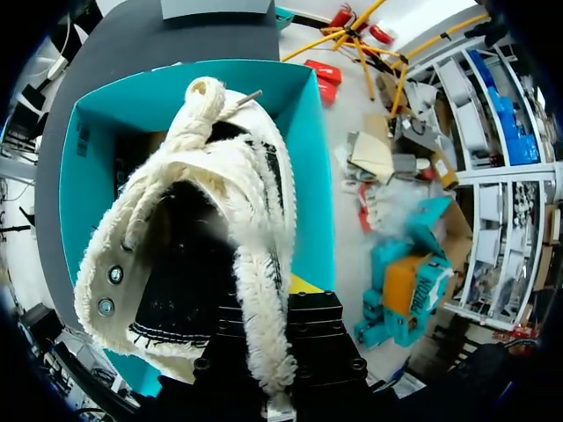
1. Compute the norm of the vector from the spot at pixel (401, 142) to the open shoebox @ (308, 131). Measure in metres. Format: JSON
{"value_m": 1.308}
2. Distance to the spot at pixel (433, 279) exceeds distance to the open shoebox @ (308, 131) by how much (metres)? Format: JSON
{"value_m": 0.531}
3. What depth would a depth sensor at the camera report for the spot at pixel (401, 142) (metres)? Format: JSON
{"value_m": 1.098}
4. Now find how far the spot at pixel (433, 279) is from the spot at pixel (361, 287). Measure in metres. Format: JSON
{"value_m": 0.597}
